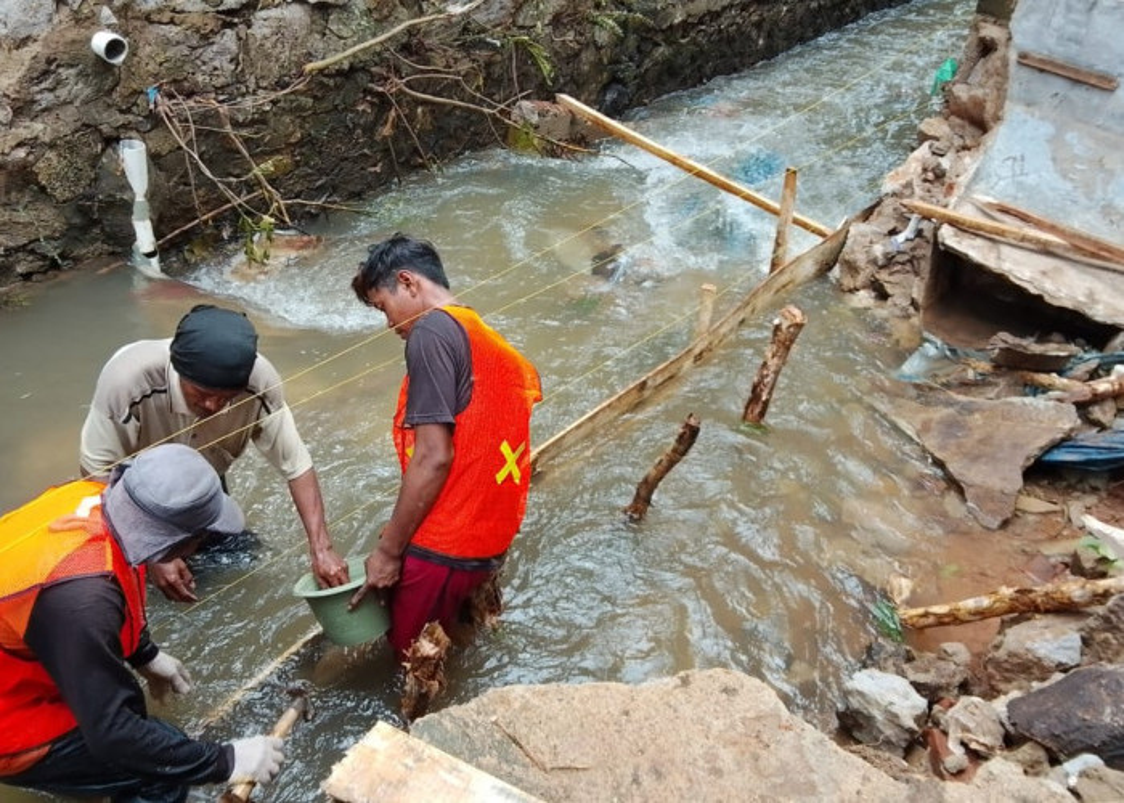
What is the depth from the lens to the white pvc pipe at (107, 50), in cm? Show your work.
Edge pixels: (92, 36), (127, 56)
Physical size across the line of sight ≈ 32.5 cm
Size in the image = √((127 - 92)² + (56 - 36)²) = 40 px
Focal length ≈ 870 px
Depth = focal length · physical size / size in the image = 870 · 32.5 / 40 = 706.9 cm
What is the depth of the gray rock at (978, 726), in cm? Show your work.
Edge pixels: (944, 727), (1004, 727)
Physical size across the line of sight ≈ 23.4 cm
Size in the image = 1004 - 944 = 60 px
Depth = focal length · physical size / size in the image = 870 · 23.4 / 60 = 339.3 cm
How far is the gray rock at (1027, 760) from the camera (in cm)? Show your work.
Edge pixels: (1012, 746), (1048, 771)
Physical size across the line of sight ≈ 15.7 cm
Size in the image = √((1048 - 1012)² + (771 - 746)²) = 44 px
Depth = focal length · physical size / size in the image = 870 · 15.7 / 44 = 310.4 cm
